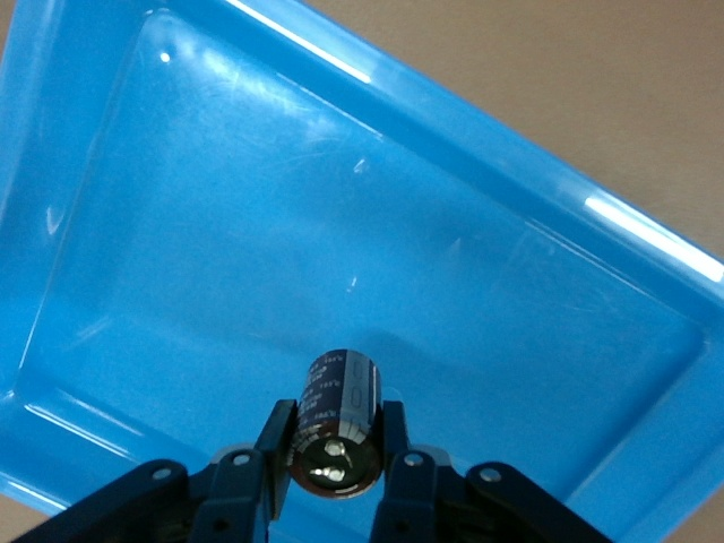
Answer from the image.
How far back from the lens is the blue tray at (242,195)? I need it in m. About 0.194 metres.
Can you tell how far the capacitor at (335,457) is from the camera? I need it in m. The camera is 0.131 metres from the capacitor at (335,457).
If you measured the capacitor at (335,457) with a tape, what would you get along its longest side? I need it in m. Around 0.051 metres, longest side.
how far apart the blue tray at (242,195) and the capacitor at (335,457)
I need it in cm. That's roughly 11.9 centimetres.
